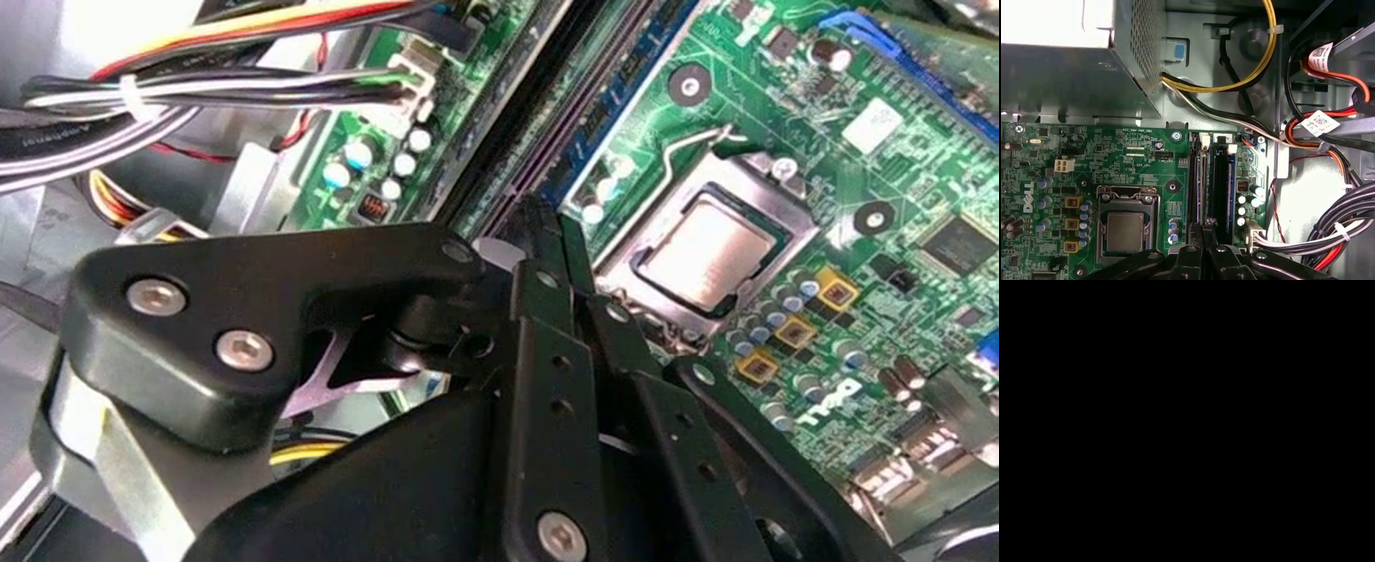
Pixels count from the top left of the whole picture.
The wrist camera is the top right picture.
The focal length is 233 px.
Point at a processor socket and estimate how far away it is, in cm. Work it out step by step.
Position in the image: (1125, 230)
Opposite edges: (1097, 225), (1158, 226)
Apparent span = sqrt((1158 - 1097)^2 + (226 - 225)^2) = 61 px
Real span ≈ 5.0 cm
Distance = focal length * real span / apparent span = 233 * 5.0 / 61 = 19.1 cm
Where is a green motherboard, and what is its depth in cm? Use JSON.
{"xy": [1135, 157], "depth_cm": 19.7}
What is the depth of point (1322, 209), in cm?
21.7
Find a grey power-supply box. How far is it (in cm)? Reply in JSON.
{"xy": [1071, 76], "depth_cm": 8.3}
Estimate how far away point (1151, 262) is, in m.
0.085
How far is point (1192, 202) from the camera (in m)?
0.192
